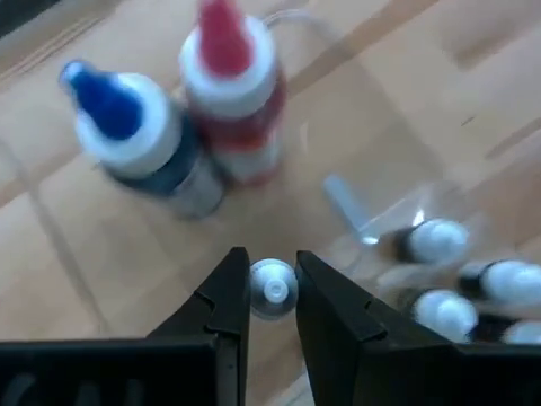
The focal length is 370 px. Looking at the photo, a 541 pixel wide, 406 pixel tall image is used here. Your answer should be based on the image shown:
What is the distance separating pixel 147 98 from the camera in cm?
10.4

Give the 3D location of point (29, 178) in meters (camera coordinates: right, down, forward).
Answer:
(-0.138, -0.014, 0.200)

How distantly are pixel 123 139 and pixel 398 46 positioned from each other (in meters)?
0.175

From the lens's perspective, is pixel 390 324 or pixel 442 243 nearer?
pixel 390 324

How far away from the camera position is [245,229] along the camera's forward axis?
0.195 metres

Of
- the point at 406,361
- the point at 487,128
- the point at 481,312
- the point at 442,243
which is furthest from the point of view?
the point at 487,128

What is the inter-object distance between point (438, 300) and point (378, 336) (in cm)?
10.4

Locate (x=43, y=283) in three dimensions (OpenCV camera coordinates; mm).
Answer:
(-124, 44, 190)

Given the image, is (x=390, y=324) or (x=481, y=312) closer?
(x=390, y=324)

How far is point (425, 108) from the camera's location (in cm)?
20.6

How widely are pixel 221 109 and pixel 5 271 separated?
0.168 meters

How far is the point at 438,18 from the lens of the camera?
8.47 inches

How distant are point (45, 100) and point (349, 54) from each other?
18.0 centimetres

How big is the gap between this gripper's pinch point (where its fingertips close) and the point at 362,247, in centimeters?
9.4

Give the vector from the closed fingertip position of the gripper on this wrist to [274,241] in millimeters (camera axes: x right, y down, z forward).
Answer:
(-1, 1, 84)

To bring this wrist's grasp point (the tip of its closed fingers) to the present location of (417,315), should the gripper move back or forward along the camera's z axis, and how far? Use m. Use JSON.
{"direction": "forward", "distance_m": 0.045}

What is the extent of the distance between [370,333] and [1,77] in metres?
0.254

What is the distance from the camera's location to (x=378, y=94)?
20.7cm

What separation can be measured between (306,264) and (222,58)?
0.196 ft

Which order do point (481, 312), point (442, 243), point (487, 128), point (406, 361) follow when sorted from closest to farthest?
point (406, 361)
point (442, 243)
point (481, 312)
point (487, 128)

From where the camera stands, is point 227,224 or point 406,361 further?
point 227,224

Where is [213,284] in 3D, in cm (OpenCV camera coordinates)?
(-1.3, 1.8, 7.9)

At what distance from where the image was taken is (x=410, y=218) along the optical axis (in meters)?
0.195

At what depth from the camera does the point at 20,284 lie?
0.624 ft

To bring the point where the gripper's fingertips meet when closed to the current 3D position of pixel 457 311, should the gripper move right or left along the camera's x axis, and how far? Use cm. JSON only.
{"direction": "right", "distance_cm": 6.8}

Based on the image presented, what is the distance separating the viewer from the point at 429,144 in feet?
0.663

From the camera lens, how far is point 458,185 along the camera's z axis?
0.198m
